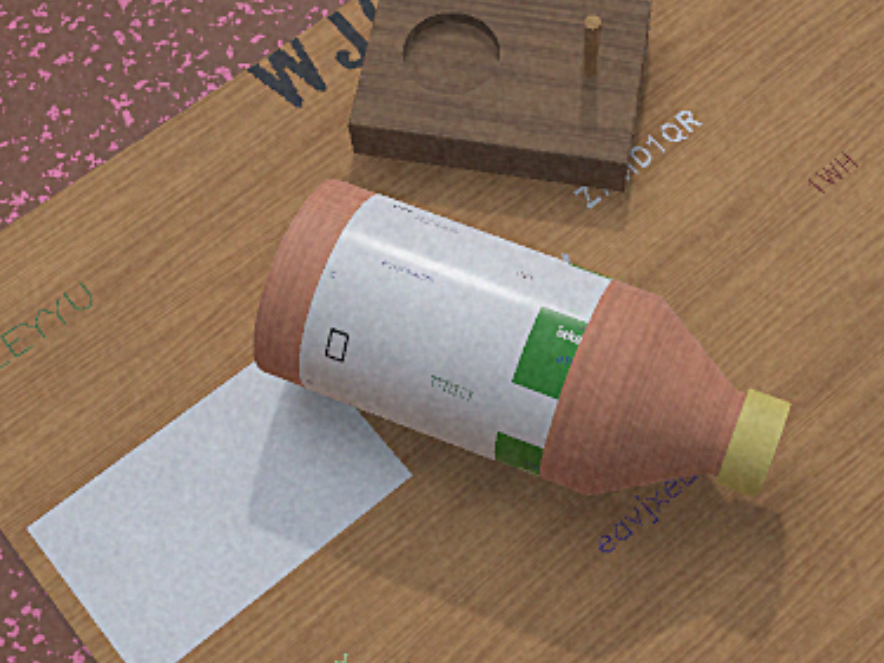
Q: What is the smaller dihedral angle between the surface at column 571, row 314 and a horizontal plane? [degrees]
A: 11 degrees
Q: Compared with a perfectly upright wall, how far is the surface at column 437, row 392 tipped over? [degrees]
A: 34 degrees
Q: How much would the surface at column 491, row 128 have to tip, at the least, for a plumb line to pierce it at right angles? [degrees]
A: 0 degrees
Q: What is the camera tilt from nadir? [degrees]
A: 23 degrees
